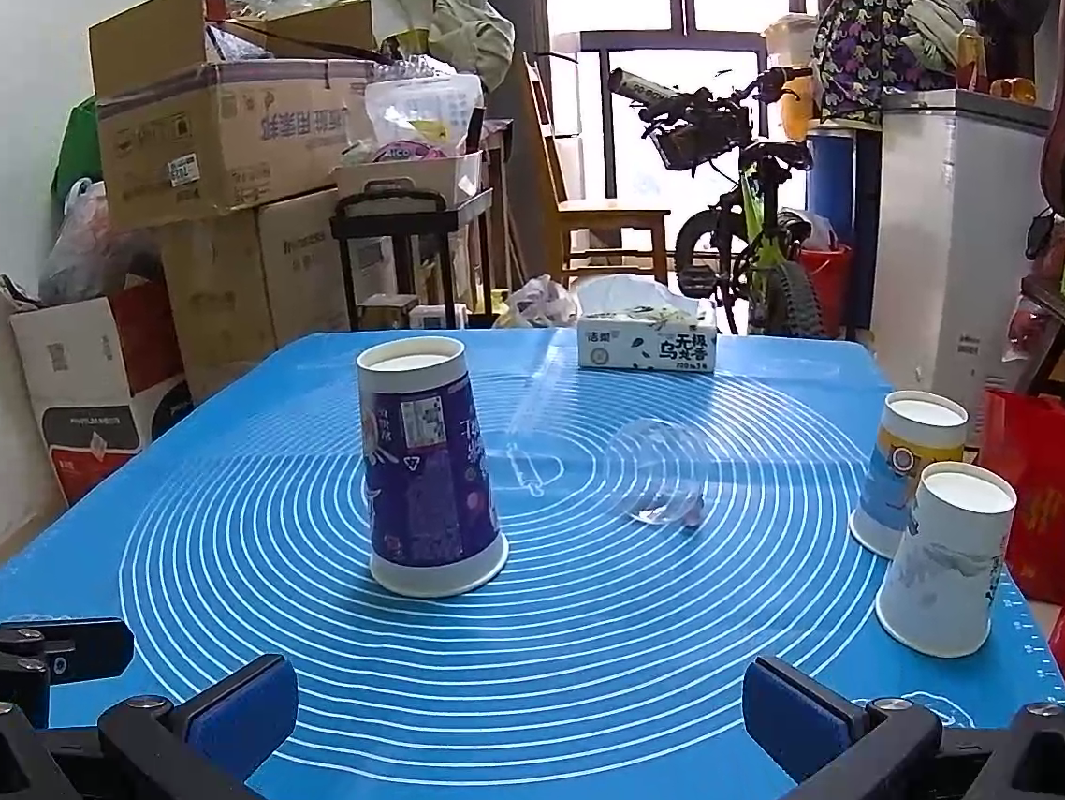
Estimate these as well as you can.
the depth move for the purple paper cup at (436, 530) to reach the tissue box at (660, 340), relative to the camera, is farther
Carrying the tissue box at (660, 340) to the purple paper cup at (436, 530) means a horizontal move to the left in the frame.
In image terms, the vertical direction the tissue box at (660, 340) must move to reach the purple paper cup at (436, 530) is down.
